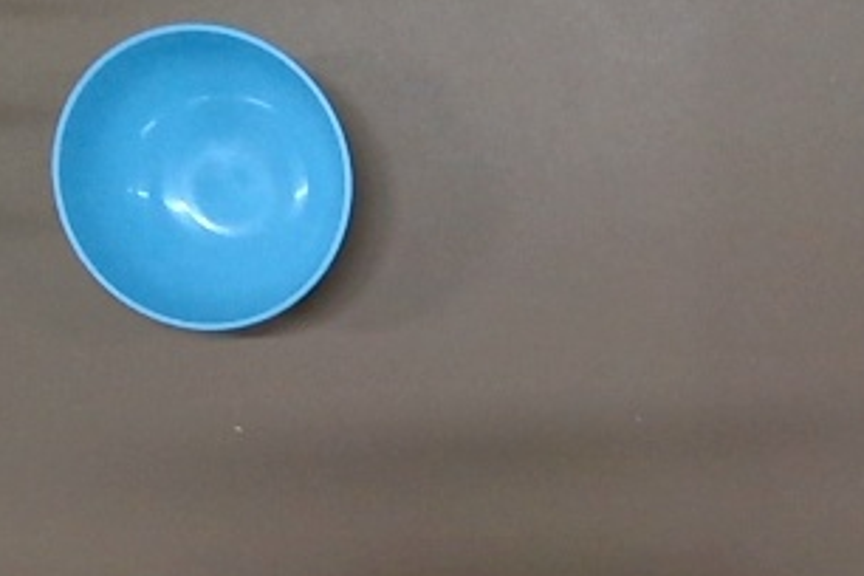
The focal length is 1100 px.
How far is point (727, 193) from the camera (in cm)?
54.0
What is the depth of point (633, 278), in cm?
54.8
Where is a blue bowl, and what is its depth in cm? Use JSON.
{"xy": [199, 153], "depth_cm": 51.9}
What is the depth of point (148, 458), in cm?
56.4
